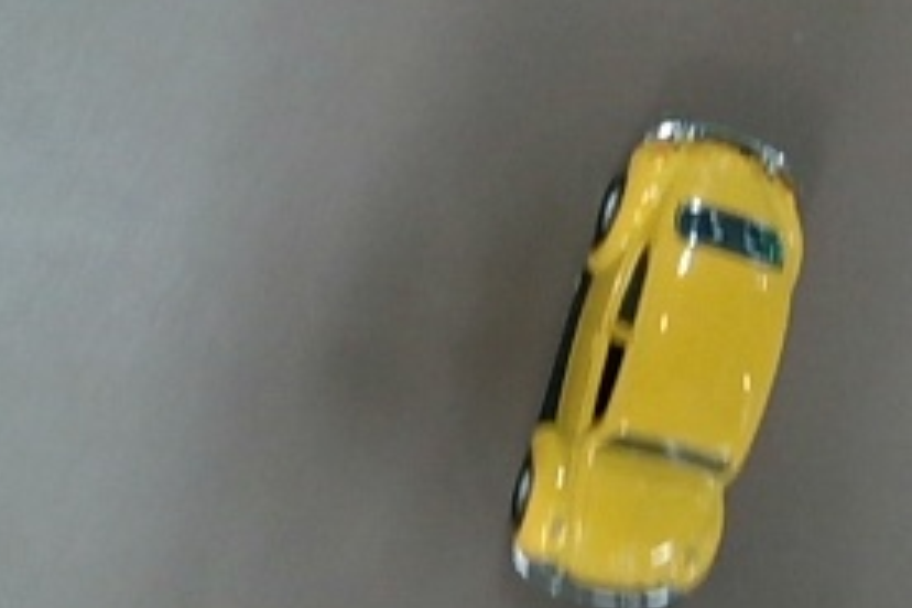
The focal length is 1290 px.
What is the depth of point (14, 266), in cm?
26.7
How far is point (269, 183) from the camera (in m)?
0.279
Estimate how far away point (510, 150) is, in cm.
29.2
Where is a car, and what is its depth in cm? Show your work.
Pixel: (665, 365)
Edge pixels: (562, 340), (768, 403)
Size in the image = sqrt((768 - 562)^2 + (403 - 340)^2) = 215 px
Physical size: about 4.8 cm
Distance from the camera = focal length * physical size / size in the image = 1290 * 4.8 / 215 = 28.8 cm
